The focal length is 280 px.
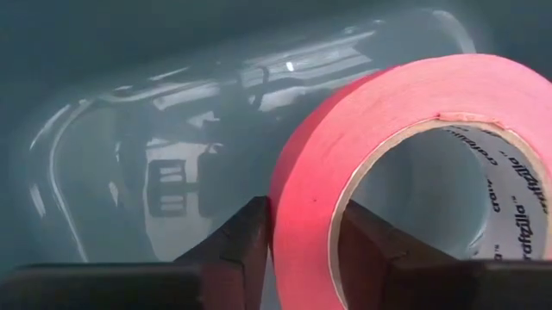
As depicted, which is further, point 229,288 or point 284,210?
point 284,210

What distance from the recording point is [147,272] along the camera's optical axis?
34 mm

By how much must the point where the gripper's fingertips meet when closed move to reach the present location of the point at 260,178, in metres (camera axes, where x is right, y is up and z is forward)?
(-0.017, 0.007, 0.037)

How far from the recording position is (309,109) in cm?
14.6

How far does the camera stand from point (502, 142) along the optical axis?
3.69 inches

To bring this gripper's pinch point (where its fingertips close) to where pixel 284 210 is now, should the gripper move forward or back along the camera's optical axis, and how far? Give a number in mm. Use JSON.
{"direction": "back", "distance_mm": 27}

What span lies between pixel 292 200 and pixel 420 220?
4.51 inches

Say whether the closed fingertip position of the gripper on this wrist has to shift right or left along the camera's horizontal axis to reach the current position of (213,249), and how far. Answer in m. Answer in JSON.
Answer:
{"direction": "left", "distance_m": 0.024}

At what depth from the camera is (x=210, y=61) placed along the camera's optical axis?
0.136 meters

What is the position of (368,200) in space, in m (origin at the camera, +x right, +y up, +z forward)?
(0.053, -0.024, 0.155)

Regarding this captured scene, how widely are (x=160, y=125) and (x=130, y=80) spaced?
25 mm

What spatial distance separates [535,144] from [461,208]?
0.089 meters

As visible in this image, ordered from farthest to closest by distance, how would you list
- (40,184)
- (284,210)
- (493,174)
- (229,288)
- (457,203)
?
(457,203)
(40,184)
(493,174)
(284,210)
(229,288)

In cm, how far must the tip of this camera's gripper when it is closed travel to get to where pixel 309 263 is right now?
2.8

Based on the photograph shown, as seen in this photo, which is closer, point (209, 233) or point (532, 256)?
point (532, 256)

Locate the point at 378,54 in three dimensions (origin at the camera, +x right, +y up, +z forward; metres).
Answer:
(0.055, 0.054, 0.148)

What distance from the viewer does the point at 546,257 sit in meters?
0.098

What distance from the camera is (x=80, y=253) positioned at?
13.9 centimetres

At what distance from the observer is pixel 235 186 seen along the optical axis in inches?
5.74

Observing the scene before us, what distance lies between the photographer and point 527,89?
0.083 m

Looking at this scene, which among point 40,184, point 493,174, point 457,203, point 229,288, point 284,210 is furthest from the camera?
point 457,203

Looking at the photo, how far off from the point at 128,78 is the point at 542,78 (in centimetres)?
15.7

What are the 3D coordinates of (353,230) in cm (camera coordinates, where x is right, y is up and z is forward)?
(2.3, -2.1, 7.9)

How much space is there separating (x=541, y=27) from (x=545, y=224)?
3.54 inches

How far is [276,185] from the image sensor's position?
92 millimetres

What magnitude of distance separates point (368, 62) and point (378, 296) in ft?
0.392

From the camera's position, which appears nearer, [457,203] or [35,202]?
[35,202]
